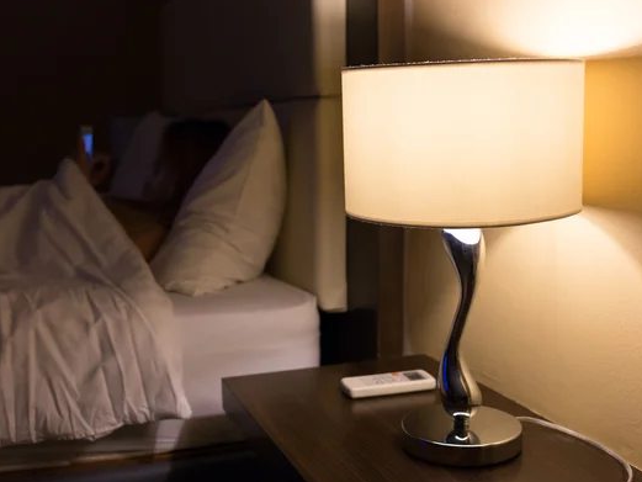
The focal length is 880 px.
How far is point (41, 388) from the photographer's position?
1628mm

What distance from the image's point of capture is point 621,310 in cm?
123

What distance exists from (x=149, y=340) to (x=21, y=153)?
2954 mm

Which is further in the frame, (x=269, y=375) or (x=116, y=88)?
(x=116, y=88)

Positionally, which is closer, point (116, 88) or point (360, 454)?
point (360, 454)

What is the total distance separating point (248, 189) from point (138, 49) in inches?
103

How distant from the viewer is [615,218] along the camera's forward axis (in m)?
1.23

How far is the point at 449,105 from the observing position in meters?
1.10

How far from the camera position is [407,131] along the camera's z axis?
113 cm

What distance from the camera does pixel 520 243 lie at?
1.46 metres

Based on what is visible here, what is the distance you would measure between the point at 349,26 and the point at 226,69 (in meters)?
0.87

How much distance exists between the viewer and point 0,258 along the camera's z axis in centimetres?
205

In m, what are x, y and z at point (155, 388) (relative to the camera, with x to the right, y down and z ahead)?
(-0.32, 0.28, 1.69)

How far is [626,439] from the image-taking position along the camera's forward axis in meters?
1.25

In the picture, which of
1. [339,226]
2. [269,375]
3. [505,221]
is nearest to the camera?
[505,221]

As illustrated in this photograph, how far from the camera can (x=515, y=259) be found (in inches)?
58.2

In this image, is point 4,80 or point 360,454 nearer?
point 360,454

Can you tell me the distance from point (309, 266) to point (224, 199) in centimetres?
26

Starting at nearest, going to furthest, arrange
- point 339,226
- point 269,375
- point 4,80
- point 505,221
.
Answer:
1. point 505,221
2. point 269,375
3. point 339,226
4. point 4,80

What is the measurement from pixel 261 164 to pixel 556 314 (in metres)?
0.92

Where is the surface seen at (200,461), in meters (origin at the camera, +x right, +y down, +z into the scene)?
(-0.25, 0.46, 1.82)

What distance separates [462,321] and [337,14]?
94 centimetres

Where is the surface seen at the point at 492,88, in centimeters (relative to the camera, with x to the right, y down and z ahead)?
(21, -19, 108)
